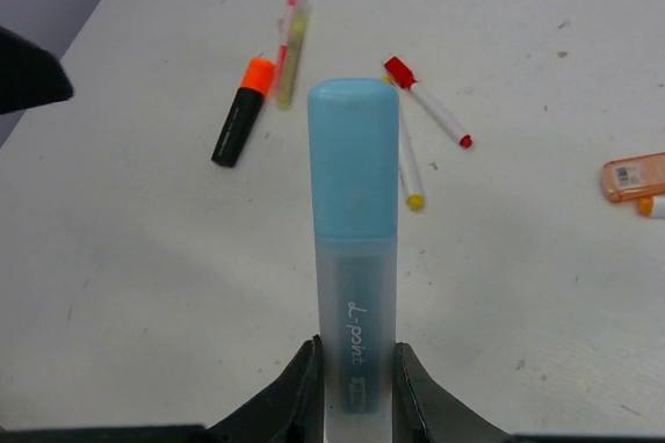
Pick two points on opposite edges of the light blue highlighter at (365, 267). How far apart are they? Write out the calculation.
Actual size ≈ 2.1 cm
Edges: (317, 267), (395, 267)
Size in pixels = 395 - 317 = 78 px
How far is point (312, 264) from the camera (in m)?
0.35
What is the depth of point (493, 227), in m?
0.32
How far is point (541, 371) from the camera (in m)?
0.28
